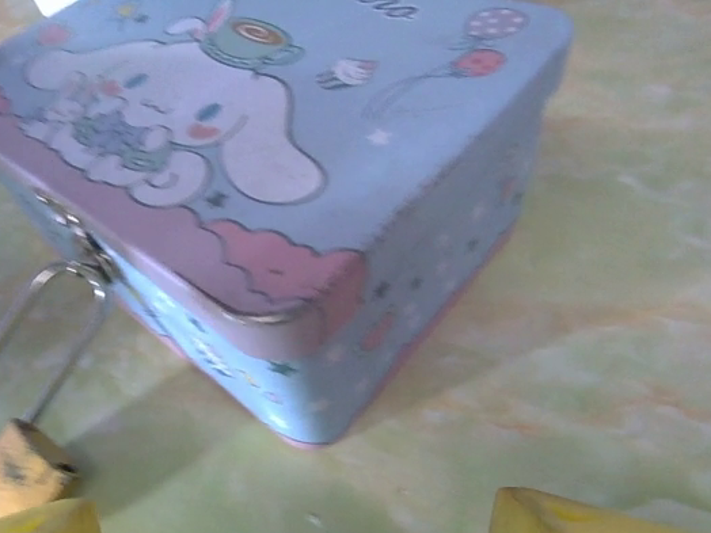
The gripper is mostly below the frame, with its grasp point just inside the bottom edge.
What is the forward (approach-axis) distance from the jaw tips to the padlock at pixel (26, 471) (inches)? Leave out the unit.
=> 2.1
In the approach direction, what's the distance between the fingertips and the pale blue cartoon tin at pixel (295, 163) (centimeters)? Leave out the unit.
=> 6.2
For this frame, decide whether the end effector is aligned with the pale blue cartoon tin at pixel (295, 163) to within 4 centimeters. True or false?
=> false
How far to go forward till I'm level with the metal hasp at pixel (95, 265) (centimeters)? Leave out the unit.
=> 8.9
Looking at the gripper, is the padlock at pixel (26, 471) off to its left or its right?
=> left
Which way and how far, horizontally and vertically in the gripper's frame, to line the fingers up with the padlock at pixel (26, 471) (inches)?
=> 3.1 left / 1.4 down
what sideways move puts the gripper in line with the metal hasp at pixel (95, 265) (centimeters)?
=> 6.2 left
